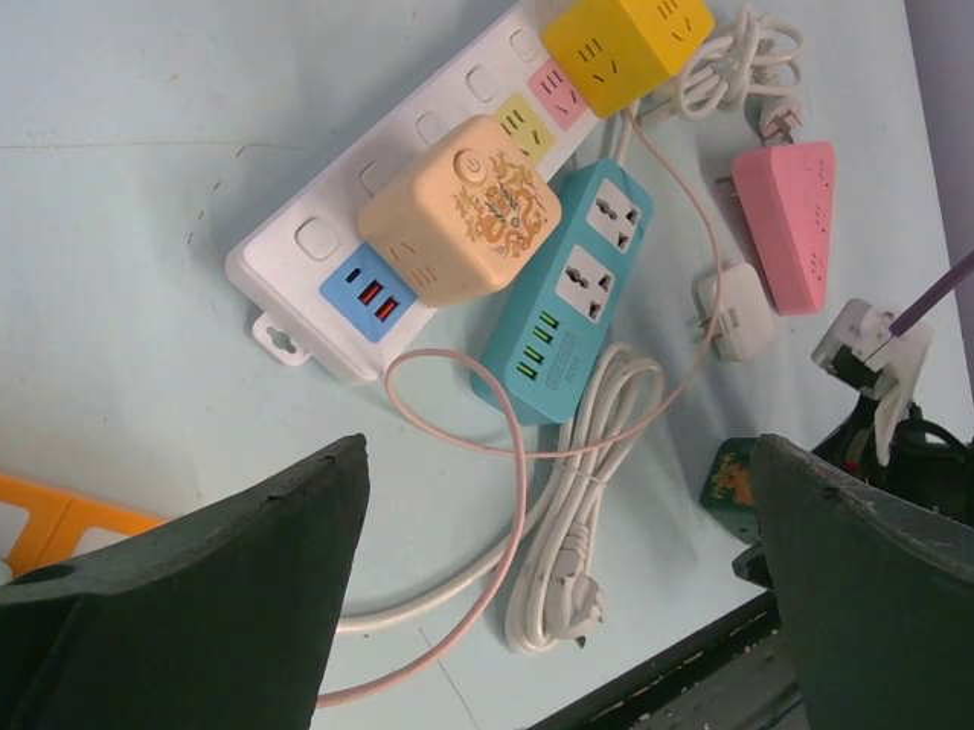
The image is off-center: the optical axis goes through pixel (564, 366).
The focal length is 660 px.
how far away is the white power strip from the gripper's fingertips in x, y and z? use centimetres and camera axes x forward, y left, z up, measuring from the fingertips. (19.5, 3.0, 17.0)
